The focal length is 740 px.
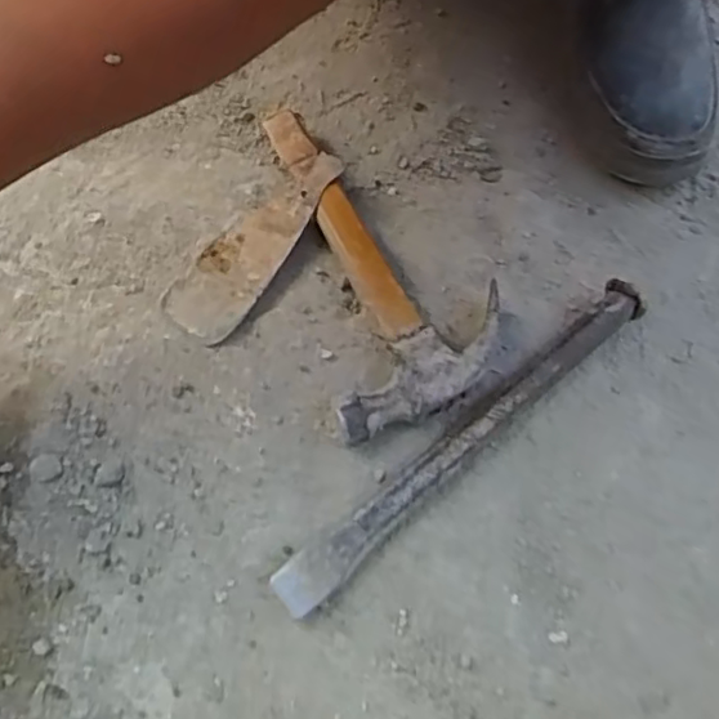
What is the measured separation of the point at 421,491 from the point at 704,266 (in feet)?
0.76

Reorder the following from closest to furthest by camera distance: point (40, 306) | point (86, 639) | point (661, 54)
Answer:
point (86, 639), point (40, 306), point (661, 54)

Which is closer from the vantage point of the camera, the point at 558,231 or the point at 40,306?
the point at 40,306

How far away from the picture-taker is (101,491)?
1.231 ft

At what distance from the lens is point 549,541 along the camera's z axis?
0.38m

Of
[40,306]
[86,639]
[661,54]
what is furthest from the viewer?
[661,54]

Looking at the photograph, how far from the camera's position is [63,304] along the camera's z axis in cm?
40.8

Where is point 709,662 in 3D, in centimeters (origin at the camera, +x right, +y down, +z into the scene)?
(16.0, 13.2, 37.5)

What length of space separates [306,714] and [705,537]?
0.20 meters

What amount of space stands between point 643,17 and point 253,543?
1.275ft

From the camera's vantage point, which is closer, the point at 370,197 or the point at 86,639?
the point at 86,639

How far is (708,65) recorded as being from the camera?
0.46 meters

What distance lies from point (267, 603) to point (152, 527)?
6.4 centimetres

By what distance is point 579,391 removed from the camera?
403 mm

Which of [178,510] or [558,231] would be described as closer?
[178,510]

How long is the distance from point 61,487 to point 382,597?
0.16 metres

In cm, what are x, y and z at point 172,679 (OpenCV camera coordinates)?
(-8.1, 13.2, 36.3)

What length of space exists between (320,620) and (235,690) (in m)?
0.04

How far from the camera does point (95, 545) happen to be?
0.37 m

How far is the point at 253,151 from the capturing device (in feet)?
1.55

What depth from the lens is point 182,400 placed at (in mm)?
388

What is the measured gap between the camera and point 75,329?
399 mm

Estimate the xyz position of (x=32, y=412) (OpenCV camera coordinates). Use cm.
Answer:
(-15.9, 2.1, 37.9)
